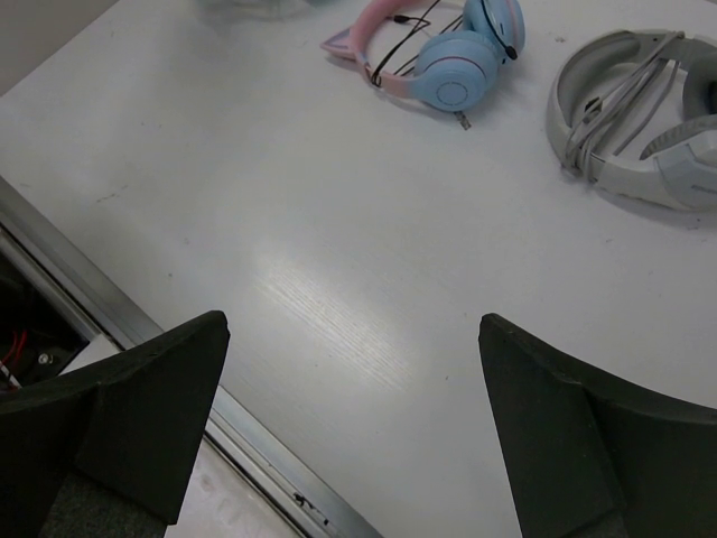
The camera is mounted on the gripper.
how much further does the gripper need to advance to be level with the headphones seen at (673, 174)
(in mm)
Approx. 224 mm.
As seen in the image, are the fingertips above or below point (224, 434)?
Above.
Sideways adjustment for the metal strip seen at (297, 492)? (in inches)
Left by 2.2 in.
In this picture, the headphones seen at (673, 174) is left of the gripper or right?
Right.
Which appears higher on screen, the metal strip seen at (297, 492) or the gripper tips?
The gripper tips.
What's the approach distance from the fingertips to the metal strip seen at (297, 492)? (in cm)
Approx. 1.2 cm.
